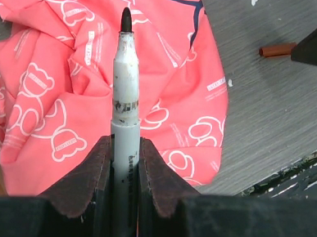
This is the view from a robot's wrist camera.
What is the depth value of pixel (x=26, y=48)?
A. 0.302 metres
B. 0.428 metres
A
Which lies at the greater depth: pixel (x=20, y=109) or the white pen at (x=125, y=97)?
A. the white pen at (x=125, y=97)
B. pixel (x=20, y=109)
B
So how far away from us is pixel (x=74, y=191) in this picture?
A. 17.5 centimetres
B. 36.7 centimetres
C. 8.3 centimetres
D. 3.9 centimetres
C
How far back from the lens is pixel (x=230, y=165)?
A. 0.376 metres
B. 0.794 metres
A
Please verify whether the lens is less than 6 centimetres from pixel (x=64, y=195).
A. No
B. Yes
A
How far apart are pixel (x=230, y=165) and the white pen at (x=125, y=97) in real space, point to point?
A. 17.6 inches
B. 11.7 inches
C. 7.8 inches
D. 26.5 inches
B
